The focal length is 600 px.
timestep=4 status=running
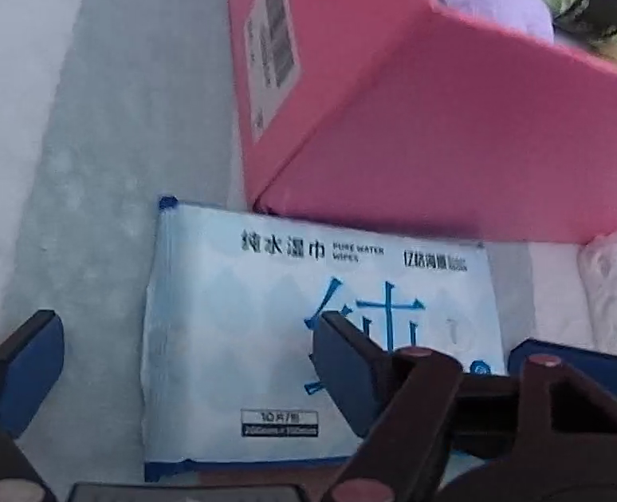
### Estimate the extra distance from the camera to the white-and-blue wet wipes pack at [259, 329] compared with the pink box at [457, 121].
0.9 inches.

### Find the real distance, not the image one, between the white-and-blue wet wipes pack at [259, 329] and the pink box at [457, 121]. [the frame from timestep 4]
3.0 inches.

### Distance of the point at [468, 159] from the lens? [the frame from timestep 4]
6.4 inches.

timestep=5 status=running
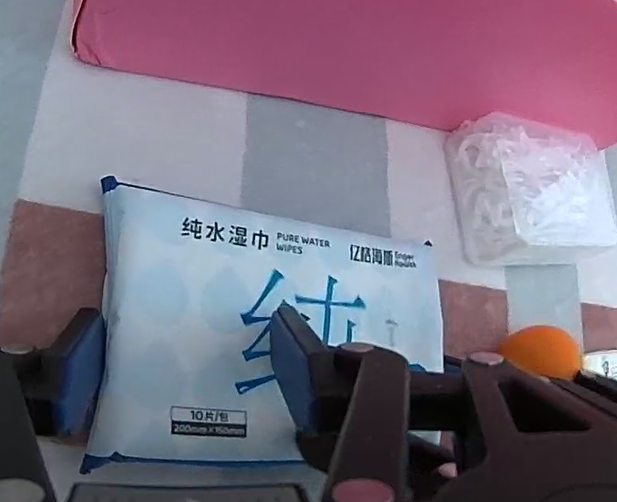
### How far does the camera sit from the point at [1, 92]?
6.3 inches.

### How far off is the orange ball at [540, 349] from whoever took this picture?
8.4 inches.

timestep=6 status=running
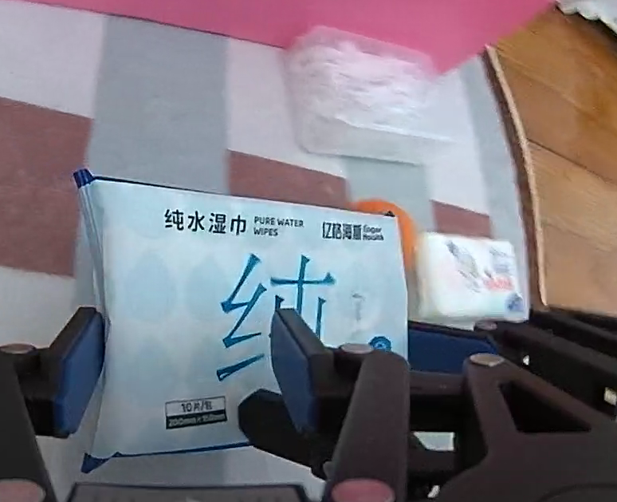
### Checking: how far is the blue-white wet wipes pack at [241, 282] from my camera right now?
6.3 inches.

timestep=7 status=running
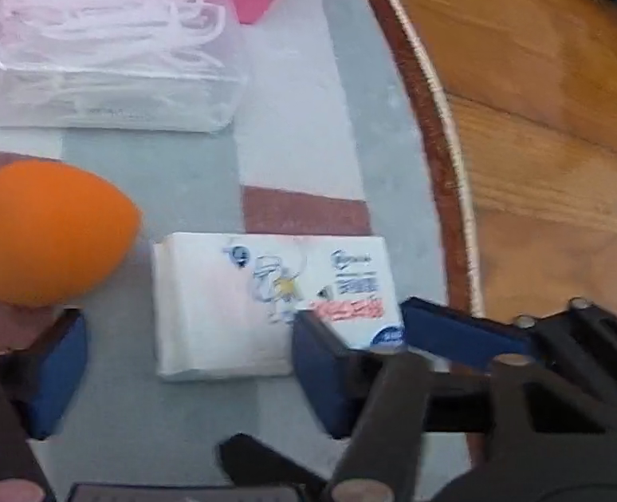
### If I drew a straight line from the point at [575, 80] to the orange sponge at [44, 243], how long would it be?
16.0 inches.

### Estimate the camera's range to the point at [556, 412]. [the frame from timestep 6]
3.3 inches.

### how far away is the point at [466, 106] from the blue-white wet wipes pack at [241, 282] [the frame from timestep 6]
11.2 inches.

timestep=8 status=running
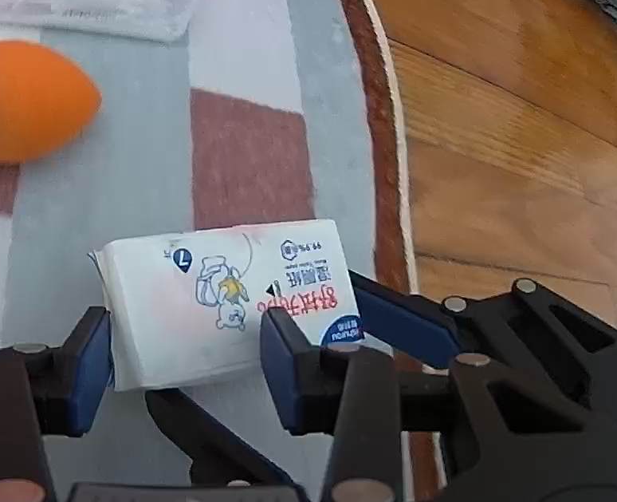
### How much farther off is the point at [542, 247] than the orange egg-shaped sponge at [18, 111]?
7.6 inches.

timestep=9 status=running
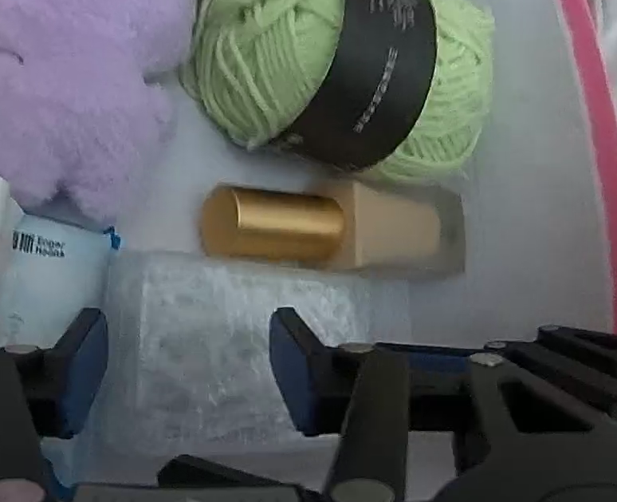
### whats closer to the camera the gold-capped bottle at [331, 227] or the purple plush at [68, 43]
The purple plush.

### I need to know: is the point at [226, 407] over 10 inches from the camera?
No.

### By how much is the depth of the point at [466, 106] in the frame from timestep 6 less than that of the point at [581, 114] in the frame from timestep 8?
2.7 inches.

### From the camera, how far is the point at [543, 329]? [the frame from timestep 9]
7.9 inches.

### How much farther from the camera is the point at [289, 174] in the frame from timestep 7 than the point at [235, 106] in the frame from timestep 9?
1.5 inches.

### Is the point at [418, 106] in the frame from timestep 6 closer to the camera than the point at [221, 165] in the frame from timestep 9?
No.

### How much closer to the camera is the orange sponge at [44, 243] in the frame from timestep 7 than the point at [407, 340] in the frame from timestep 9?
5.0 inches.

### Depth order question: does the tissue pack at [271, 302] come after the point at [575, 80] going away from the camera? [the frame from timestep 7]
No.

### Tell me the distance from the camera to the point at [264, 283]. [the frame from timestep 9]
7.2 inches.

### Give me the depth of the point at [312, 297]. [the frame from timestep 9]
7.7 inches.

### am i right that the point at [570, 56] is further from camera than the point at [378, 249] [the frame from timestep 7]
Yes.

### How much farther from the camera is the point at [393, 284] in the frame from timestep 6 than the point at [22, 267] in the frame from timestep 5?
1.5 inches.

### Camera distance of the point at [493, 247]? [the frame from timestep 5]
9.4 inches.

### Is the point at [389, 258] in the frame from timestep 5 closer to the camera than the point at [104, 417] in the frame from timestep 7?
No.

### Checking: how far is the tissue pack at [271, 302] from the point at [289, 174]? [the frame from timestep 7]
2.6 inches.

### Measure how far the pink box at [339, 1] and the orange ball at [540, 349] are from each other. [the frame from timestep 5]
5.7 inches.

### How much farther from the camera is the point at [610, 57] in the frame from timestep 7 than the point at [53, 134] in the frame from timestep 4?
12.0 inches.

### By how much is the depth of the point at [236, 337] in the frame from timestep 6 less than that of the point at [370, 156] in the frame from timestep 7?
3.7 inches.

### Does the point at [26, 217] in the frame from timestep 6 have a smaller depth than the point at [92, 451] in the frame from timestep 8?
No.

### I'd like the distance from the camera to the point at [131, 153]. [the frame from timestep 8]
8.1 inches.

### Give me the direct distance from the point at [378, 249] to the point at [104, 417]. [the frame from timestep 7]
4.1 inches.

